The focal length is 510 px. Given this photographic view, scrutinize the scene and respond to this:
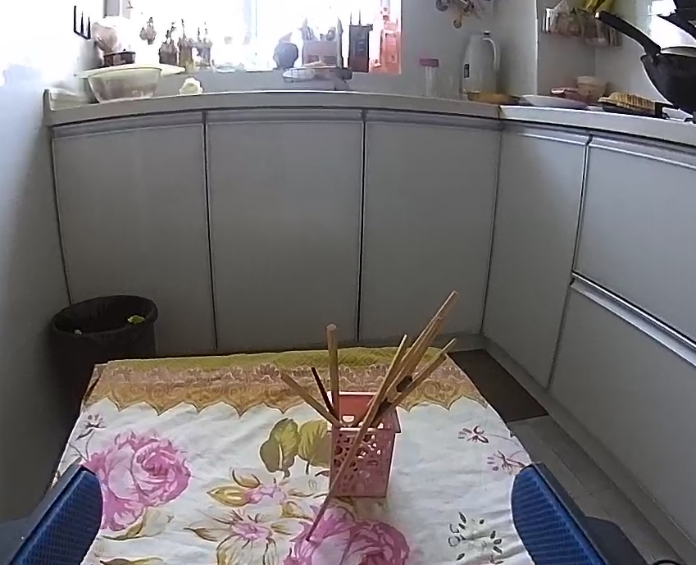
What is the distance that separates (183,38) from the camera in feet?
5.263

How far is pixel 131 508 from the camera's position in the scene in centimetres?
49.2

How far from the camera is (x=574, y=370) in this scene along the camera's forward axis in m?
1.104

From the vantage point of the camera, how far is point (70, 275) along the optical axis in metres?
1.198

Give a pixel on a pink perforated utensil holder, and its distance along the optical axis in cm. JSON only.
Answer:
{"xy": [364, 451], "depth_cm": 52.6}

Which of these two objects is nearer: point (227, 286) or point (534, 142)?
point (534, 142)

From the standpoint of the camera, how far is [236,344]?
54.38 inches

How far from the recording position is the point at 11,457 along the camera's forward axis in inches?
28.75

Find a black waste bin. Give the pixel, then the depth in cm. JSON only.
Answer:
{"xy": [103, 336], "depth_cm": 96.4}

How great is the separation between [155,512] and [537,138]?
3.854ft

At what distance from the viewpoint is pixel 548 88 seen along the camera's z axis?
1591mm

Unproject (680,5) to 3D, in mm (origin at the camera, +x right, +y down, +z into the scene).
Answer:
(969, -824, 1066)

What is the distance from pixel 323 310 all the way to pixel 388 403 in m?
0.908

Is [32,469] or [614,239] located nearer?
[32,469]

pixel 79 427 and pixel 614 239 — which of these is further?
pixel 614 239

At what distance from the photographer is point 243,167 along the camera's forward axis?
123.0 centimetres

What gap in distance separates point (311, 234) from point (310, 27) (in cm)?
88.9

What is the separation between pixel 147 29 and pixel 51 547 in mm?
1871

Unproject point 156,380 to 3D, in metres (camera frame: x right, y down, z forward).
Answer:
(-0.301, 0.152, 0.748)
